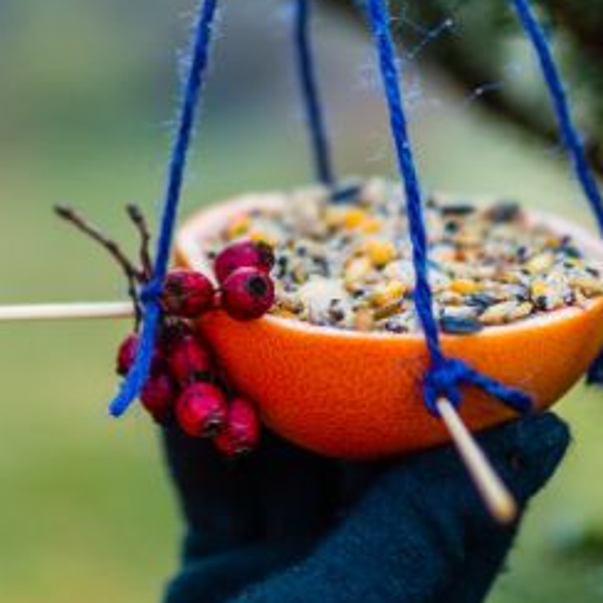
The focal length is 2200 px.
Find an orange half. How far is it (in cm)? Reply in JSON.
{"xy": [394, 366], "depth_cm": 42.3}
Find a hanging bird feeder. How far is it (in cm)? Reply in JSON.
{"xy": [305, 347], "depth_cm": 42.8}
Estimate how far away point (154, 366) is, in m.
0.449
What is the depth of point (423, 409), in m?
0.427
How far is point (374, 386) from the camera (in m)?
0.426
